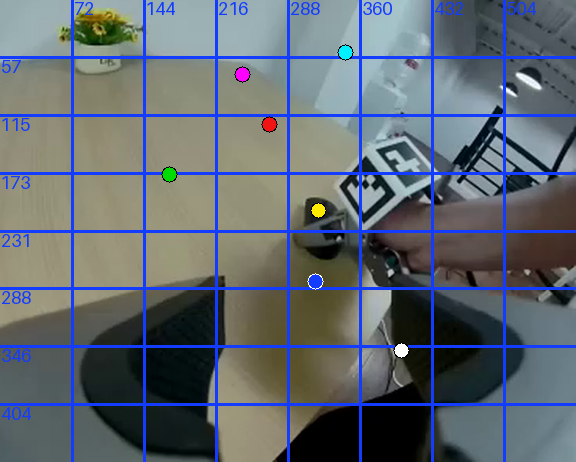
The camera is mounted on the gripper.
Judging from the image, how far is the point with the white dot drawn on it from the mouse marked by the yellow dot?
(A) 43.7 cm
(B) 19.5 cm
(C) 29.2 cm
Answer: C
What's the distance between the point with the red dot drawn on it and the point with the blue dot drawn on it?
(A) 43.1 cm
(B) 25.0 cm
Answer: A
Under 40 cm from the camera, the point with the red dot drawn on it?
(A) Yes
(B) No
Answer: B
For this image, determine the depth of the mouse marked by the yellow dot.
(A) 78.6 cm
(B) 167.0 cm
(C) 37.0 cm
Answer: C
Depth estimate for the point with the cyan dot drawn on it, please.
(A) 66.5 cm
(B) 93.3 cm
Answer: B
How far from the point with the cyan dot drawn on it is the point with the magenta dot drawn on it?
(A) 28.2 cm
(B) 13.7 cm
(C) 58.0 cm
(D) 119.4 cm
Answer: C
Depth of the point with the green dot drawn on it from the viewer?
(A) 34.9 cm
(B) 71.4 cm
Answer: A
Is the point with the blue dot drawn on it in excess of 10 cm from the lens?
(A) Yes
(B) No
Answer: A
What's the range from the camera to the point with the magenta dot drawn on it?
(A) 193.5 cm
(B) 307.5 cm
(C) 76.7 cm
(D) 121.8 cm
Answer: C
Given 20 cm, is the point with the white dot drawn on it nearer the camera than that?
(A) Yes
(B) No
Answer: A
